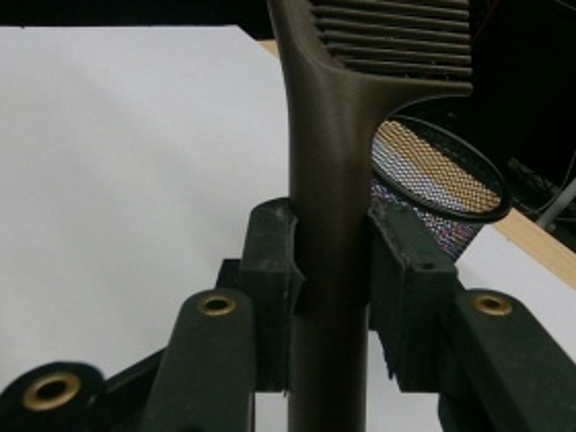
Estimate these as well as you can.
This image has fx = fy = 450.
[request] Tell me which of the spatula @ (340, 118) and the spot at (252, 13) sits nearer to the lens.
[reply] spatula @ (340, 118)
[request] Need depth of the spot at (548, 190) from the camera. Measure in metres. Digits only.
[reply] 1.777
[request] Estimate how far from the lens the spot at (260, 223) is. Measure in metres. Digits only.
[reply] 0.091
